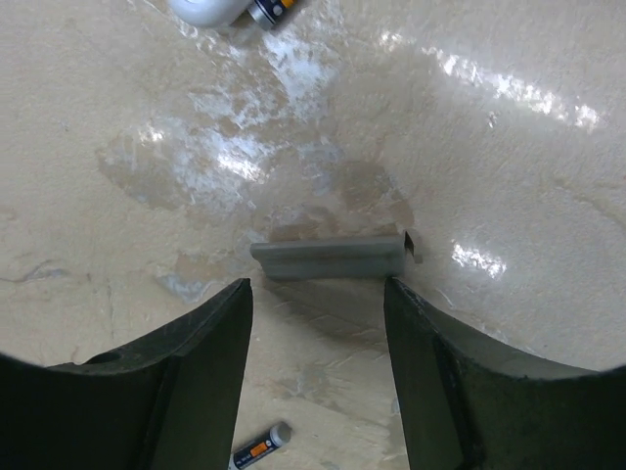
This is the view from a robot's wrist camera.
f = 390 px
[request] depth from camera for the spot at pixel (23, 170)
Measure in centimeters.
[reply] 16.1 centimeters.
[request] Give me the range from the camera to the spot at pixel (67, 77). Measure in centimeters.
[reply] 14.4 centimeters.
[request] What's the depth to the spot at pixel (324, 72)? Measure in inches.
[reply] 5.1 inches.
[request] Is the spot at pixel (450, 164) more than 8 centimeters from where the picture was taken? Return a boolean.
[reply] True
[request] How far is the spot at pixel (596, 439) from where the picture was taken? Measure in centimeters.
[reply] 4.0 centimeters.
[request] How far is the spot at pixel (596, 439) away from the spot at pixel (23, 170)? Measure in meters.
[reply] 0.203 meters.
